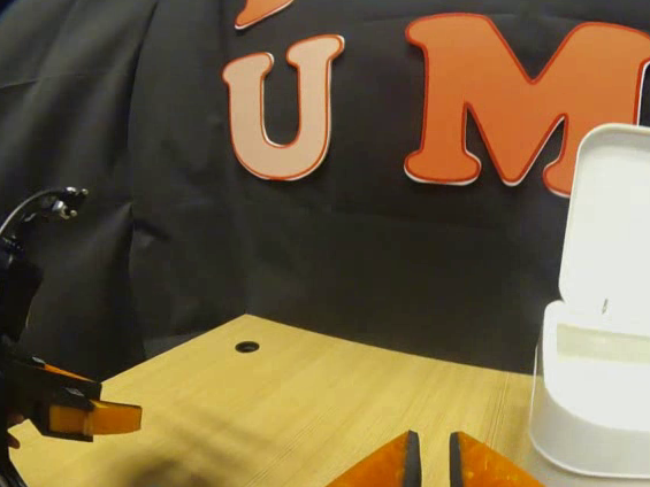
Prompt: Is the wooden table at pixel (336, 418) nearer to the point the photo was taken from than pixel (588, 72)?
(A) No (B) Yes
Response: (A)

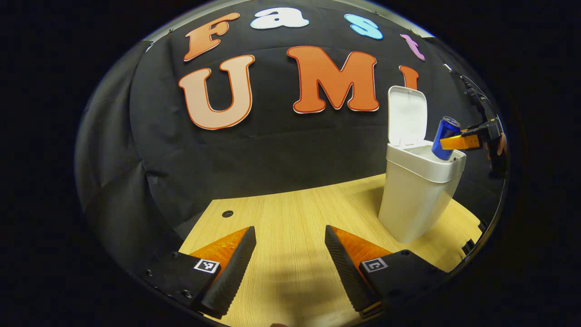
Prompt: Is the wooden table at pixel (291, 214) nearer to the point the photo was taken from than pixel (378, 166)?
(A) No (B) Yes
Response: (B)

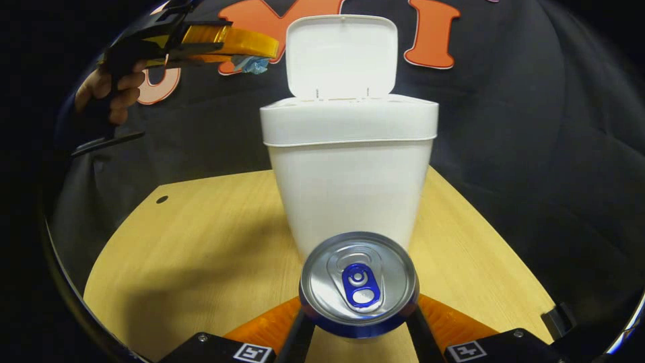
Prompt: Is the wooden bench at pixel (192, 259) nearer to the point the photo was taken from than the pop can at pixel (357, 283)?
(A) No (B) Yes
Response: (A)

